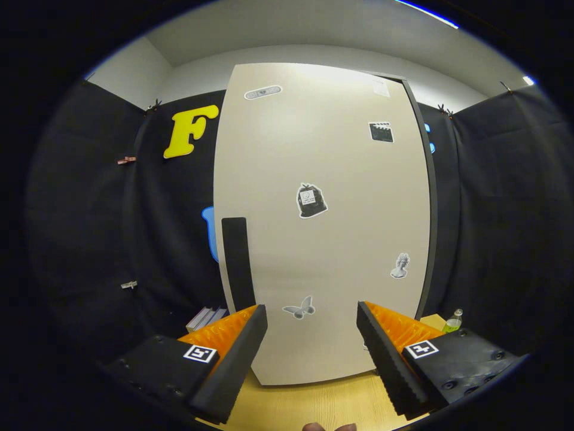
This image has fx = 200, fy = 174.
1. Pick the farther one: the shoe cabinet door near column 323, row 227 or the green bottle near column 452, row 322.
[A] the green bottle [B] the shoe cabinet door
[A]
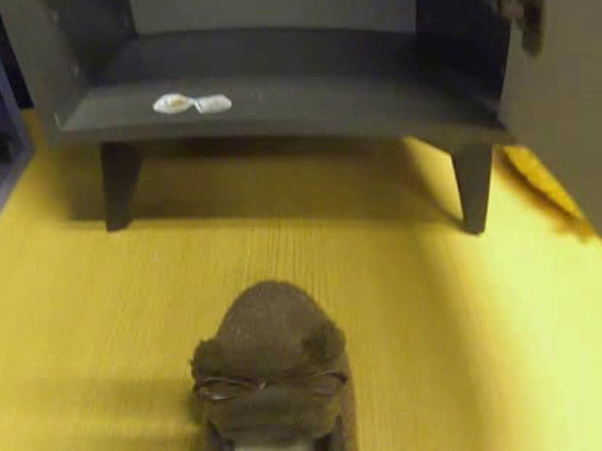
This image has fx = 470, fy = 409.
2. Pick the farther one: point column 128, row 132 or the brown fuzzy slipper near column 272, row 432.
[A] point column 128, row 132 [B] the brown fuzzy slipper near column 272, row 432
[A]
